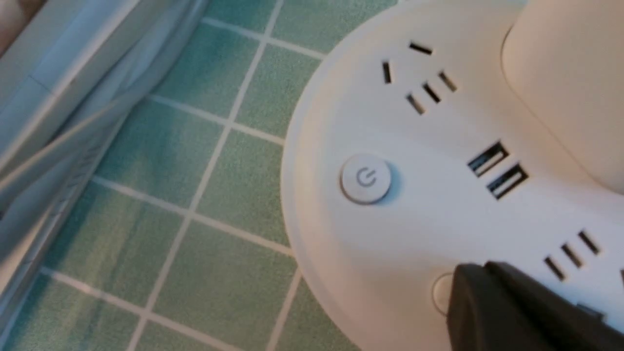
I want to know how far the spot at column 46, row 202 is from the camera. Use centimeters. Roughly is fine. 16 centimeters
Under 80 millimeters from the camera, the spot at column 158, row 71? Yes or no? No
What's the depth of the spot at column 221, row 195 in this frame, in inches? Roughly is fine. 7 inches
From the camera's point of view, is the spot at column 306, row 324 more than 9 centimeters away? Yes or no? Yes
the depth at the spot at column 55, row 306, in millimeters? 161 millimeters
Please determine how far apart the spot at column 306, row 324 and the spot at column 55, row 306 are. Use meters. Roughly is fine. 0.09 meters
